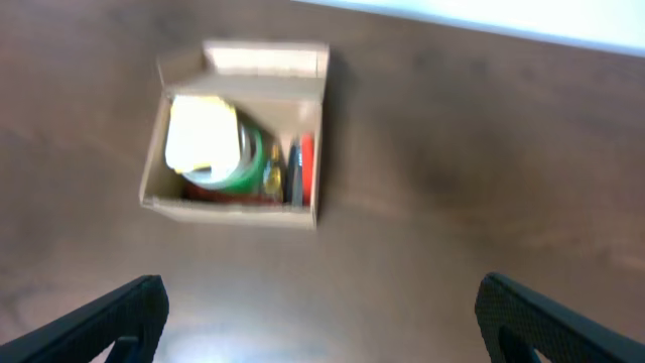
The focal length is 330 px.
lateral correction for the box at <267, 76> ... left
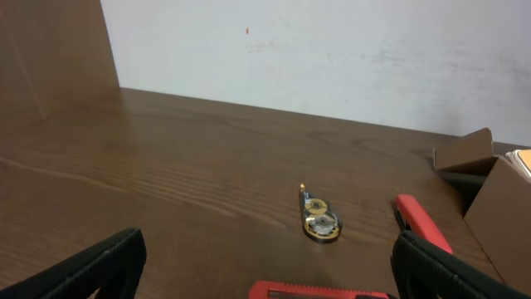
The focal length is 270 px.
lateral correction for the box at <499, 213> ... right
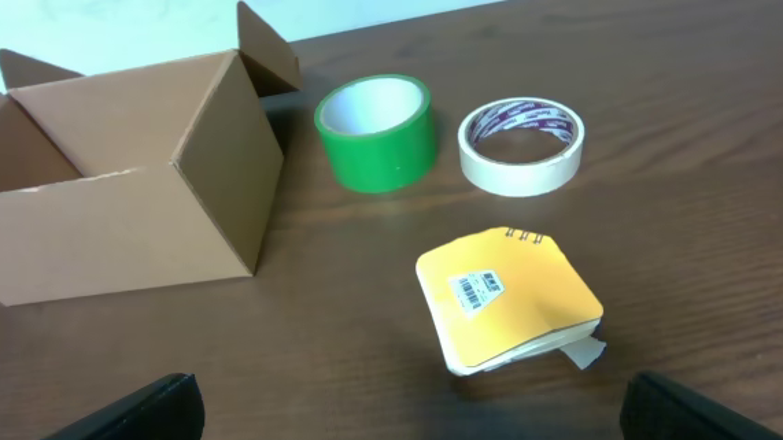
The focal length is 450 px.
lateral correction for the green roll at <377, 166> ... left
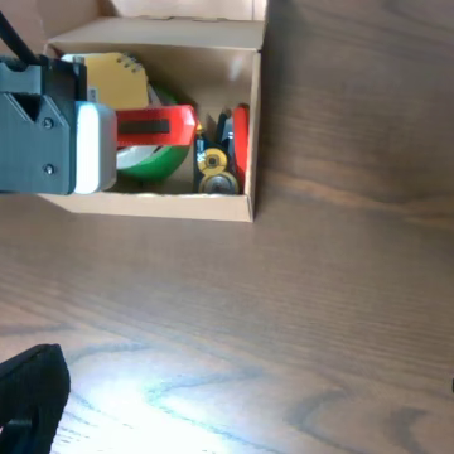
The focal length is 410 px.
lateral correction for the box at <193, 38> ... left
